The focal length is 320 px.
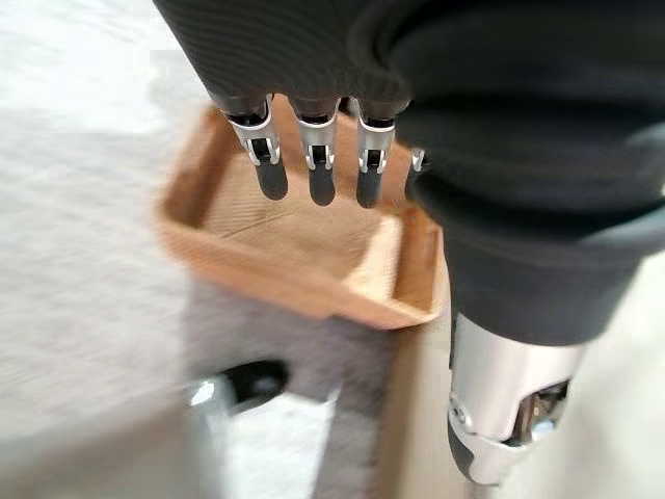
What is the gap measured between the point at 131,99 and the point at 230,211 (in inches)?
14.59

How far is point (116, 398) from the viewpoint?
0.50 m

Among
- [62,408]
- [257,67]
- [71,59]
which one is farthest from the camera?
[71,59]

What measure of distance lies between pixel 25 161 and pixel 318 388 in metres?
0.64

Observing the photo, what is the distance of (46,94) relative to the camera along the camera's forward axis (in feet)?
2.01

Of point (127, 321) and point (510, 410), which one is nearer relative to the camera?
point (510, 410)

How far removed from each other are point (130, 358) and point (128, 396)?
0.186ft

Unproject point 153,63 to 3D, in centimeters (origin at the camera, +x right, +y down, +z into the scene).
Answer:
(-40.5, -44.4, 71.5)

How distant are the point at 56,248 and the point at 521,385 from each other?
0.68 metres

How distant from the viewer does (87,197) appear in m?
0.58

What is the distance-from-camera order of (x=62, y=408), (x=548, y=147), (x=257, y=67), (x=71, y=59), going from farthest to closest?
(x=71, y=59) > (x=62, y=408) > (x=257, y=67) > (x=548, y=147)

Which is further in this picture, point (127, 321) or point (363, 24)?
point (127, 321)

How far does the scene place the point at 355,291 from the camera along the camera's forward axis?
0.44m

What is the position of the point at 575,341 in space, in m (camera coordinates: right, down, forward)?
(0.048, 0.015, 0.068)

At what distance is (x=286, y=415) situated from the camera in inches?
22.42

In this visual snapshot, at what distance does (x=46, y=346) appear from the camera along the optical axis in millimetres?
489

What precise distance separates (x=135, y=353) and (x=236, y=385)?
16.7cm

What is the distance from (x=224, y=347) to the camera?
57.0 cm

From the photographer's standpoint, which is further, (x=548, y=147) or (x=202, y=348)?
(x=202, y=348)

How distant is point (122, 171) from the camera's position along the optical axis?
0.61 m

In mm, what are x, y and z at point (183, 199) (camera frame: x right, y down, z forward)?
(-204, -91, 429)

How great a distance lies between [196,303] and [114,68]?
0.53 metres

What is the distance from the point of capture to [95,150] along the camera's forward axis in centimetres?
60.9
